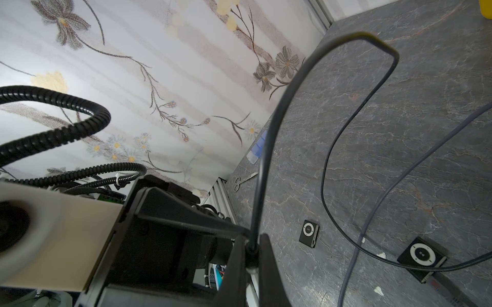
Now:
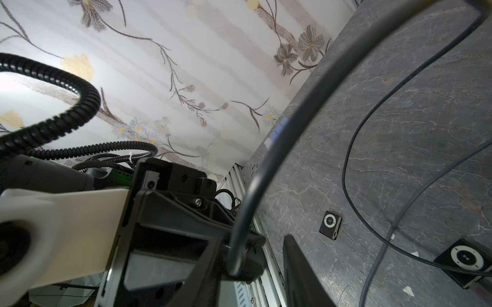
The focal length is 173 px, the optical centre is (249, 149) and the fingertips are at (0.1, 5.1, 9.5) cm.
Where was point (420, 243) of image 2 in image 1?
[386, 244]
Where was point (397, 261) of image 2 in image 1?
[368, 263]
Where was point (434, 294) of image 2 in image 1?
[399, 291]
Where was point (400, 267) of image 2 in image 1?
[371, 269]
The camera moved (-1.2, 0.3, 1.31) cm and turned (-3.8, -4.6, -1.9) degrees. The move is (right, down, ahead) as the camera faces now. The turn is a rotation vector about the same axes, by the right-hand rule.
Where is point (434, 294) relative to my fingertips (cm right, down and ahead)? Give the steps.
In image 1: (399, 291)
Lens distortion: small, but non-square pixels can throw off triangulation
Estimated depth ≈ 20.1 cm
Right of the camera ≈ 21.5 cm
Down from the camera ≈ 15.9 cm
From the fingertips = (right, down, depth) − fingertips = (21.5, 15.9, 20.1) − (0.1, 5.1, 9.5) = (21.4, 10.8, 10.6) cm
If I closed now, would that point be between the fingertips? no
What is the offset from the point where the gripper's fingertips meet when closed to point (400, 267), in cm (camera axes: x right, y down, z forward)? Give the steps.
In image 1: (371, 269)
Lens distortion: small
Without the rotation = (371, 269) rotated by (3.8, 4.6, 1.9) degrees = (383, 263)
Shift in x = 383 − 400 = -17 px
Pixels from centre = 383 − 249 = 134 px
Depth = (focal length × move right − pixels from centre × move ahead) / shift = (173 × (-1.2) − 134 × 1.31) / (-17) = (-207.6 − 175.54) / (-17) = -383.14 / (-17) = 22.5 cm
Right of the camera ≈ 19.6 cm
Down from the camera ≈ 14.4 cm
From the fingertips = (right, down, depth) − fingertips = (19.6, 14.4, 22.5) − (0.1, 5.1, 9.5) = (19.5, 9.3, 13.0) cm
If I closed now, would that point be between the fingertips? no
